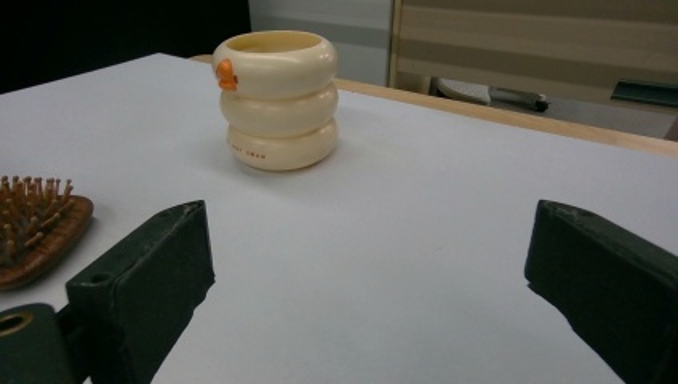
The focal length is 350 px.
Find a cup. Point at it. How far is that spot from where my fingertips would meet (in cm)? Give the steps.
Where the fingertips would meet: at (365, 212), depth: about 11.2 cm
Cup: at (277, 100), depth: about 26.5 cm
Forward = object depth - fingertip depth = 26.5 - 11.2 = 15.3 cm
Right of the fingertips: about -5.5 cm
Down from the fingertips: about -7.6 cm
Total distance = sqrt(forward^2 + right^2 + down^2) = sqrt(15.3^2 + (-5.5)^2 + (-7.6)^2) = 17.9 cm
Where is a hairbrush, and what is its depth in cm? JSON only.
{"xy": [35, 229], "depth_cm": 21.4}
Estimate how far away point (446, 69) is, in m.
1.398
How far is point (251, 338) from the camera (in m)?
0.177
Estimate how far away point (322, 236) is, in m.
0.238
